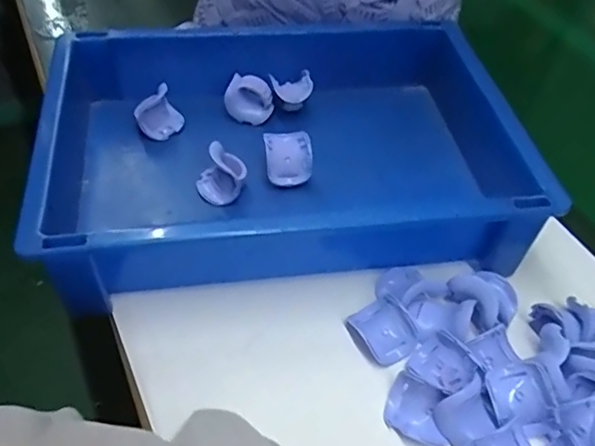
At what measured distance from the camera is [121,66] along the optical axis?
0.428 meters

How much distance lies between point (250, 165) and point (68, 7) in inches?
12.57

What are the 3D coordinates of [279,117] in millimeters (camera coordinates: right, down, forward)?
(-14, -82, 449)

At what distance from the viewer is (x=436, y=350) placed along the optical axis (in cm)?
33.7

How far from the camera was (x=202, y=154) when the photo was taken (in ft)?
1.369

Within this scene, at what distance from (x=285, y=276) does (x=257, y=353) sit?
0.166ft

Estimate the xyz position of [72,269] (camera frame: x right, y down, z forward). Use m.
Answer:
(-0.117, 0.024, 0.295)

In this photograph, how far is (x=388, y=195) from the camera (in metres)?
0.398

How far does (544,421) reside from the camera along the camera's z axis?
0.308 m

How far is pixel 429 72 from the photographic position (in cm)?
47.8

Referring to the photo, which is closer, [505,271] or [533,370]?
[533,370]

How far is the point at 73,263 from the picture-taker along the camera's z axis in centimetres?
29.0

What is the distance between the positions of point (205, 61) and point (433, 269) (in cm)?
22.6

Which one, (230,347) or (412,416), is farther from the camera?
(230,347)

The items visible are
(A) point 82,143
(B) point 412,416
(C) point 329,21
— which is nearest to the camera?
(B) point 412,416

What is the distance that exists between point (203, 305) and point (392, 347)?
0.117 m

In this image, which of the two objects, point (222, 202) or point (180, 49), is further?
point (180, 49)

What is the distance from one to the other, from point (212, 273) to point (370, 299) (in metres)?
0.100

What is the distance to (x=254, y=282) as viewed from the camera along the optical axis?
0.356 m

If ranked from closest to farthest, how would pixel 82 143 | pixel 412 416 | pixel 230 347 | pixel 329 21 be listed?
pixel 412 416 < pixel 230 347 < pixel 82 143 < pixel 329 21

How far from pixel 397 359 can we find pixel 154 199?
19.2cm

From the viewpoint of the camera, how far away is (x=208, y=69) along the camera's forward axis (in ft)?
1.424

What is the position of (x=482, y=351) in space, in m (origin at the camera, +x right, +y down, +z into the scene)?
(0.105, 0.073, 0.328)
